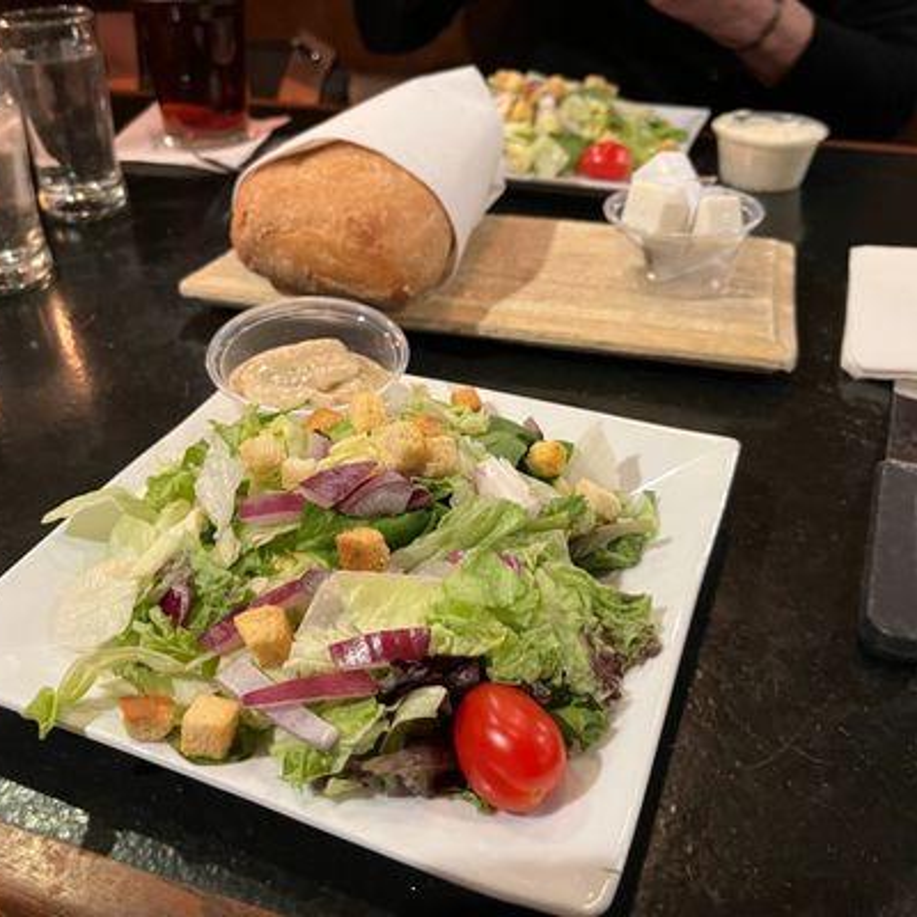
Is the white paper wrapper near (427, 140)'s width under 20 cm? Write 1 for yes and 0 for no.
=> 1
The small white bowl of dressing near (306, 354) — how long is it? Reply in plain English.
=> Physically, the small white bowl of dressing near (306, 354) is about 8.2 cm in length.
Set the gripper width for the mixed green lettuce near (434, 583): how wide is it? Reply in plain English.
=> The physical width of the mixed green lettuce near (434, 583) comes out to 18.4 cm.
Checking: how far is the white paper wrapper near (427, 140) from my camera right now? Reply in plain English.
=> By my estimate, the white paper wrapper near (427, 140) is 68.1 cm from the camera.
